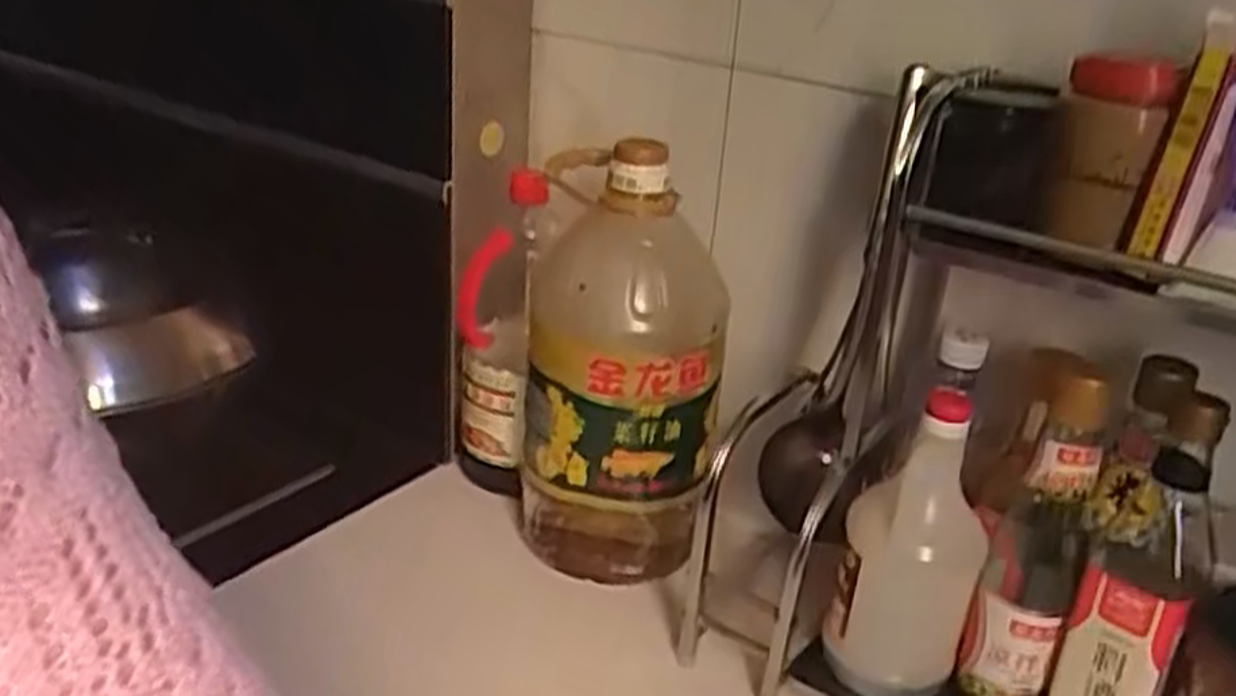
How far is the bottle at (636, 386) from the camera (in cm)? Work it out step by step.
Opposite edges: (636, 137), (617, 583)
True size ≈ 34.7 cm
Apparent size = √((636 - 617)² + (583 - 137)²) = 446 px
Focal length ≈ 1060 px
Distance from the camera = focal length × true size / apparent size = 1060 × 34.7 / 446 = 82.5 cm
